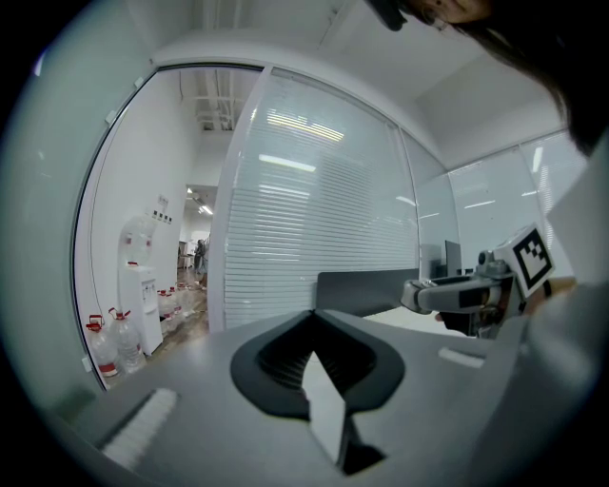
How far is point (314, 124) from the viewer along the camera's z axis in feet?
2.296

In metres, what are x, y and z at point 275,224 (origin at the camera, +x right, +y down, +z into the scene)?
(-0.128, -0.072, 0.579)

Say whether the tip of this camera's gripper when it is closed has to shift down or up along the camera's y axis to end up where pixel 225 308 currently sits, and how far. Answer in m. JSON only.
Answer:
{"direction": "down", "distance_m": 0.202}

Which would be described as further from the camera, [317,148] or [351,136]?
[351,136]

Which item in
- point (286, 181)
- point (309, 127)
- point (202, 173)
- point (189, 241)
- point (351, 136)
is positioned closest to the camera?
point (286, 181)

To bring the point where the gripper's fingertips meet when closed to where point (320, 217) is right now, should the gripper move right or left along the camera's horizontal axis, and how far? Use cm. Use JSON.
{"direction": "right", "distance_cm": 5.5}

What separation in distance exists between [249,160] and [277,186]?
0.175 m

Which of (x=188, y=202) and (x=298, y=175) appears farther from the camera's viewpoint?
(x=188, y=202)

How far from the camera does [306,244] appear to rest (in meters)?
0.620

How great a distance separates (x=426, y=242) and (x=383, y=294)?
69.9 centimetres

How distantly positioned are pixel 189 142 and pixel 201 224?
64.58 inches

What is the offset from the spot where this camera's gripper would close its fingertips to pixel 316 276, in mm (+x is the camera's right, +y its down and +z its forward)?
(35, 102, 514)

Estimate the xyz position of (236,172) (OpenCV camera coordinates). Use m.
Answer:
(-0.291, -0.286, 0.526)

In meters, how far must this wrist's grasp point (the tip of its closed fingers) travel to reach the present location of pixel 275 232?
0.494

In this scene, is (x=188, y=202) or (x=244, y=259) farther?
(x=188, y=202)

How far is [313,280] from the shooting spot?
617mm

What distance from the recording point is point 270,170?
0.588 metres

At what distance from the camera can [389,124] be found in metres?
1.030

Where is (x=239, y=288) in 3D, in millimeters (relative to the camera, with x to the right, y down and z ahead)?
(-259, 182, 508)

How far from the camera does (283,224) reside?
59.0cm

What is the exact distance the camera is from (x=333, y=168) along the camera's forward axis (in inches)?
27.87

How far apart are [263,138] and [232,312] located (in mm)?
783

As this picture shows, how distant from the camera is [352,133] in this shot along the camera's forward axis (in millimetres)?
799

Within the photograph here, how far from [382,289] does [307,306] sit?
0.414 m

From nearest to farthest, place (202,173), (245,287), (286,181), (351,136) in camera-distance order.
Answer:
(245,287)
(286,181)
(351,136)
(202,173)

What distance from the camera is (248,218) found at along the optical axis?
0.542 meters

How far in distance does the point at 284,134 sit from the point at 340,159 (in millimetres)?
328
